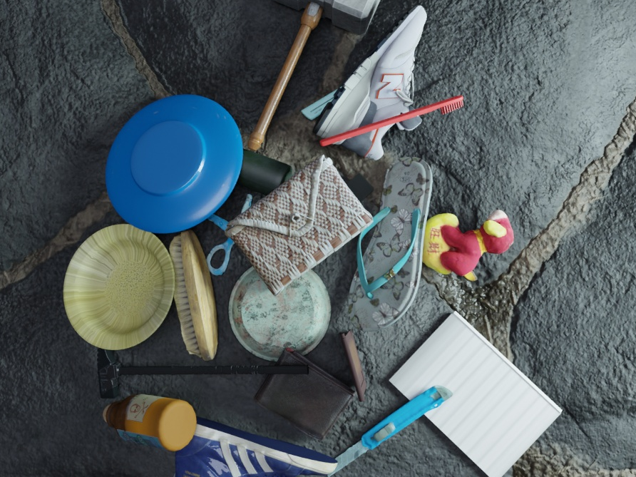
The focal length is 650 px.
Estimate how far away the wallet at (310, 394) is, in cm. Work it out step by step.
Edge pixels: (266, 376), (334, 423)
True span parallel to the image plane ≈ 12.0 cm
Span in pixels = √((334 - 266)² + (423 - 376)²) = 83 px
Depth = focal length × true span / span in pixels = 650 × 12.0 / 83 = 94.0 cm
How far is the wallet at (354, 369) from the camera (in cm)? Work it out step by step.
Edge pixels: (345, 332), (364, 400)
True span parallel to the image plane ≈ 10.0 cm
Span in pixels = √((364 - 345)² + (400 - 332)²) = 71 px
Depth = focal length × true span / span in pixels = 650 × 10.0 / 71 = 91.5 cm
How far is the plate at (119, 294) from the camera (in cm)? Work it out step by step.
Edge pixels: (119, 223), (118, 350)
True span parallel to the image plane ≈ 19.0 cm
Span in pixels = √((119 - 118)² + (350 - 223)²) = 127 px
Depth = focal length × true span / span in pixels = 650 × 19.0 / 127 = 97.2 cm
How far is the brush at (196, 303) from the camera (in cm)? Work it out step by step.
Edge pixels: (183, 231), (205, 360)
True span parallel to the image plane ≈ 19.4 cm
Span in pixels = √((205 - 183)² + (360 - 231)²) = 131 px
Depth = focal length × true span / span in pixels = 650 × 19.4 / 131 = 96.3 cm
